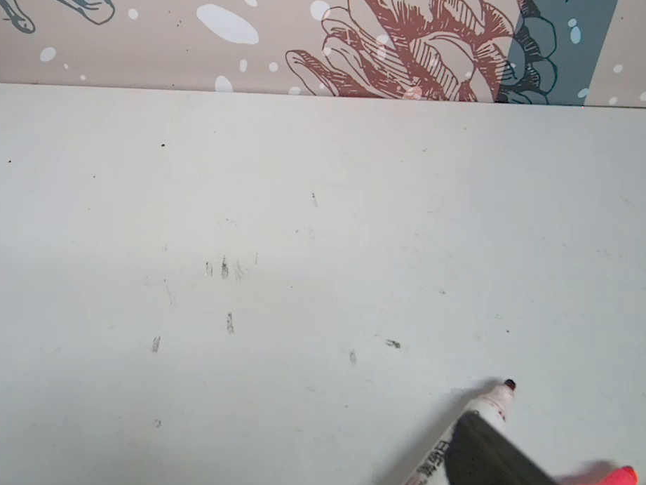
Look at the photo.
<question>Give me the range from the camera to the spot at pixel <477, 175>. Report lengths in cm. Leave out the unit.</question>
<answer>38.9</answer>
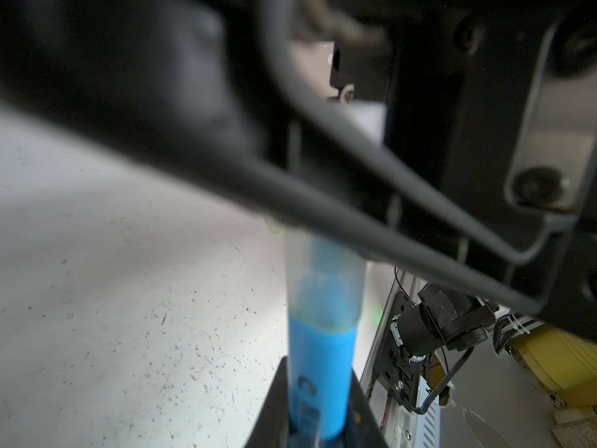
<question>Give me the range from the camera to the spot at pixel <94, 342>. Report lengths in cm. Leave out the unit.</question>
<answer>21.3</answer>
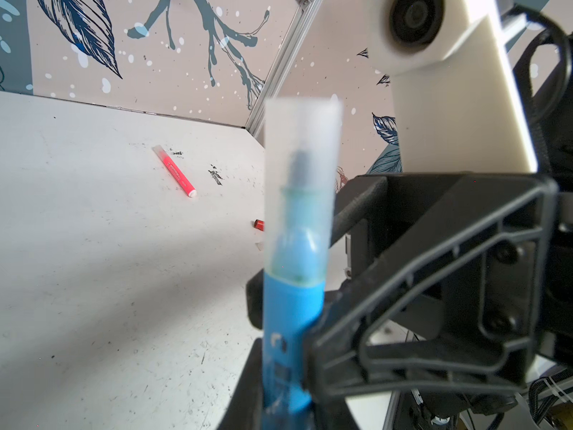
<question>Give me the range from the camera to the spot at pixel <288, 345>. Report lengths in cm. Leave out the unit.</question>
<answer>5.7</answer>
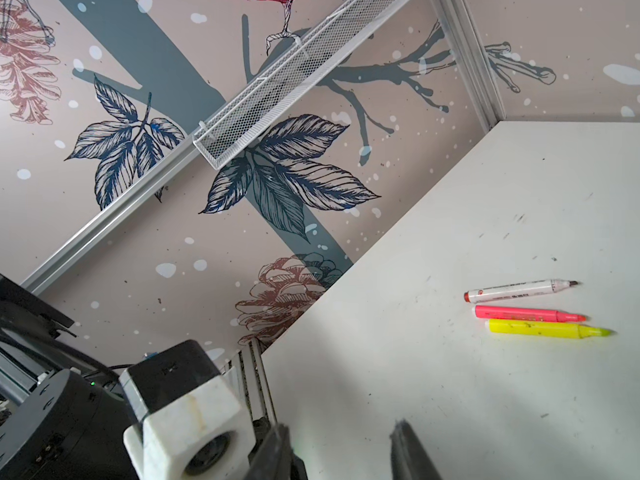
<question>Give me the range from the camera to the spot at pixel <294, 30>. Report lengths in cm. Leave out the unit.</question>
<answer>61.0</answer>
